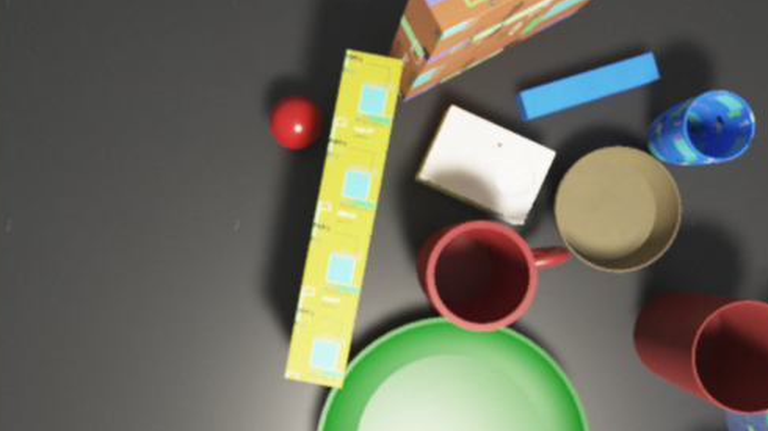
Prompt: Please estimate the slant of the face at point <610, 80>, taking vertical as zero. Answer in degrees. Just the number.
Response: 90

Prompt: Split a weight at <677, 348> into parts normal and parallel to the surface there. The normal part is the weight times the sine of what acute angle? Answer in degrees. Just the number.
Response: 1

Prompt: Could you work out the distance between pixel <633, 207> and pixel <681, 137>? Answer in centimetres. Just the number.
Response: 7.7

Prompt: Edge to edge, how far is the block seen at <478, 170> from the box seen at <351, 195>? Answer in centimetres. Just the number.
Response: 3.4

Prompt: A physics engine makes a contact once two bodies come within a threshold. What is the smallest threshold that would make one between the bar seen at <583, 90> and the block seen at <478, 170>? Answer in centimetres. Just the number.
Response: 2.0

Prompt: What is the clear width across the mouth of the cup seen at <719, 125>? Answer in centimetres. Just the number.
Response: 5.0

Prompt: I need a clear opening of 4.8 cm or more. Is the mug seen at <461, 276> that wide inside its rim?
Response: yes

